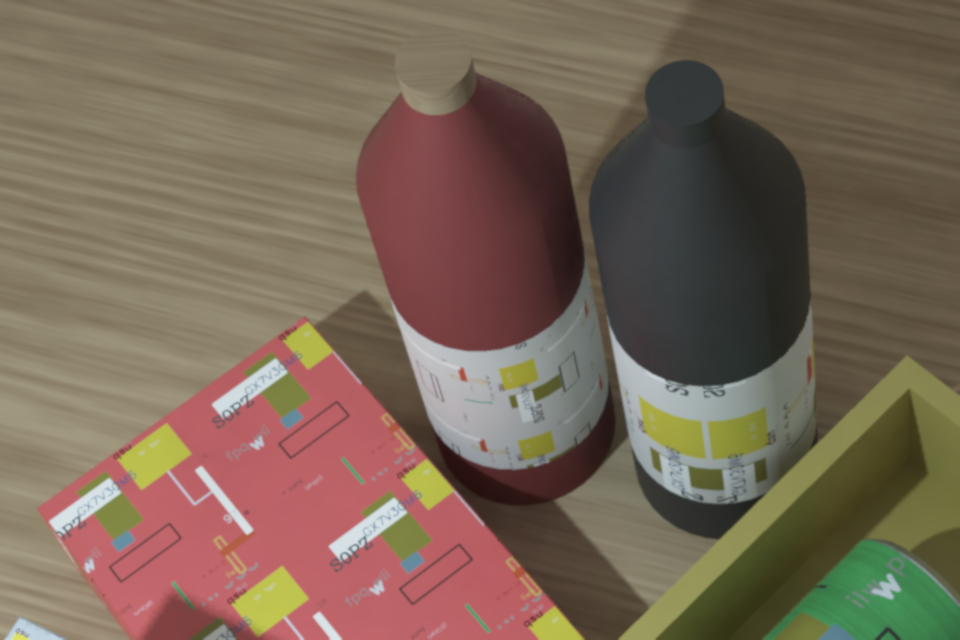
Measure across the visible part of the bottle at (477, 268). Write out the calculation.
Real size ≈ 8.6 cm
Edge pixels: (390, 296), (581, 236)
Apparent size = √((581 − 390)² + (296 − 236)²) = 200 px
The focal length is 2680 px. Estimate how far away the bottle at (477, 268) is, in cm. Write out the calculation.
Depth = focal length × real size ÷ apparent size = 2680 × 8.6 ÷ 200 = 115.2 cm
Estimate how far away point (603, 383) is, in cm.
125.2
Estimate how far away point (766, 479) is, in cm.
121.9
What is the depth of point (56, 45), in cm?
146.1
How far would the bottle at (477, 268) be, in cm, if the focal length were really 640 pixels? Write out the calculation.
Depth = focal length × real size ÷ apparent size = 640 × 8.6 ÷ 200 = 27.5 cm
